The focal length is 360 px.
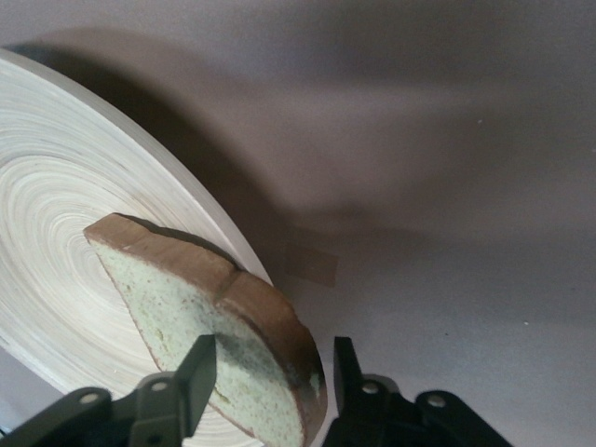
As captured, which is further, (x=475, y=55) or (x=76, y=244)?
(x=76, y=244)

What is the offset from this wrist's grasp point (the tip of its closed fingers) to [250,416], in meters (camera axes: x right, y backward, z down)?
(-0.014, -0.013, 0.035)

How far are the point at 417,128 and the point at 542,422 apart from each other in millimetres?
182

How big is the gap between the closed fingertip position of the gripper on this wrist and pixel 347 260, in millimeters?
59

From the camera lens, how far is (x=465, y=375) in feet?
0.659

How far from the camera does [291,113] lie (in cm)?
15.6

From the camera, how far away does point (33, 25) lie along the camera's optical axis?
18.0cm

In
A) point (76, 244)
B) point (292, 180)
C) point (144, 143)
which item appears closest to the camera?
point (144, 143)

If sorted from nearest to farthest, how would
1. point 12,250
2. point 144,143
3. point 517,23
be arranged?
point 517,23, point 144,143, point 12,250

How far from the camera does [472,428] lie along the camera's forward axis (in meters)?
0.095

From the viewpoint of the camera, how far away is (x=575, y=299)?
0.155 m

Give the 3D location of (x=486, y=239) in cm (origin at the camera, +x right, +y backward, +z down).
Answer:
(8.1, -15.5, 0.6)

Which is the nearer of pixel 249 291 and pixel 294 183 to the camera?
pixel 249 291

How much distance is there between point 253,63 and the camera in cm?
15.1

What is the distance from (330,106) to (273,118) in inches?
1.06

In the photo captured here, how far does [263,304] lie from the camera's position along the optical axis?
0.139 meters

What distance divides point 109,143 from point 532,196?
17.8cm

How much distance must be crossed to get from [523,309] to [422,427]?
0.097 m

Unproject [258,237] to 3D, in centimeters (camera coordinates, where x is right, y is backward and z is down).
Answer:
(-2.3, -20.1, 0.7)

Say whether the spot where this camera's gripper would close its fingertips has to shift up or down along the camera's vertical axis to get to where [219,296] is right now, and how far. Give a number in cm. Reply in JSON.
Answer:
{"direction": "up", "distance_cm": 3.2}

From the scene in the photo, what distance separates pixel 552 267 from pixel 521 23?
98 mm

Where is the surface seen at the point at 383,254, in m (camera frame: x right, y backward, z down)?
(0.041, -0.178, 0.015)

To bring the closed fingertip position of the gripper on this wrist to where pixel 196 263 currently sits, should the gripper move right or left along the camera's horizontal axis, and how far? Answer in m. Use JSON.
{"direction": "left", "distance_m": 0.033}

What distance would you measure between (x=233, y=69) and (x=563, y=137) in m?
0.130

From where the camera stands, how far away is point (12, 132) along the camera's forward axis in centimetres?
19.3

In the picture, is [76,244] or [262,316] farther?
[76,244]

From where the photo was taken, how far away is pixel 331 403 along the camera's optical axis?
0.839ft
